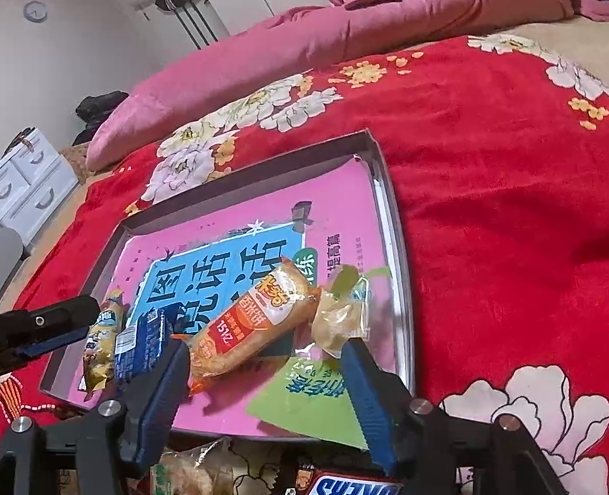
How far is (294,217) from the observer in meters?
0.258

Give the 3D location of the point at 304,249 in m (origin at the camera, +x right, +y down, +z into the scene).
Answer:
(0.000, 0.001, 0.229)

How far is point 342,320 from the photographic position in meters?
0.144

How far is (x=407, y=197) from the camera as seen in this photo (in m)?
0.221

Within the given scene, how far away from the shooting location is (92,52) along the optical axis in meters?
1.870

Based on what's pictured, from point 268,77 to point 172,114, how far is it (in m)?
0.225

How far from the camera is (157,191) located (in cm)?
41.0

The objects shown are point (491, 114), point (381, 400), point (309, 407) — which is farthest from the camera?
point (491, 114)

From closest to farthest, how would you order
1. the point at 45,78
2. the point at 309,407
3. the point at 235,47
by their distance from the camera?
the point at 309,407 → the point at 235,47 → the point at 45,78

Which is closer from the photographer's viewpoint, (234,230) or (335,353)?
(335,353)

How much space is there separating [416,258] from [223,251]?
0.519 feet

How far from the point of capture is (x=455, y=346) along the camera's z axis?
14.0 centimetres

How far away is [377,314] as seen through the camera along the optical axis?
0.169 metres

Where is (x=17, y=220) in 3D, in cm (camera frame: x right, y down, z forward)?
(-133.2, -14.8, 103.9)

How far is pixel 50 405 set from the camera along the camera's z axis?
8.14 inches

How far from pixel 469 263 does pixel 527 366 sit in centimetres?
7.1

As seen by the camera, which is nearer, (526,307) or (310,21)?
(526,307)

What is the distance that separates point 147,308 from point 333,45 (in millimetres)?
548

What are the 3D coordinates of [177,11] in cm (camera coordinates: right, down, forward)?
(-118.5, -242.2, 238.3)

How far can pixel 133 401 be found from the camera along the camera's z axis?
7.1cm

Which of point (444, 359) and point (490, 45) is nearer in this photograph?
point (444, 359)

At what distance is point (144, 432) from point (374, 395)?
63mm

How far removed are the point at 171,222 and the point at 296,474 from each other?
0.289 m
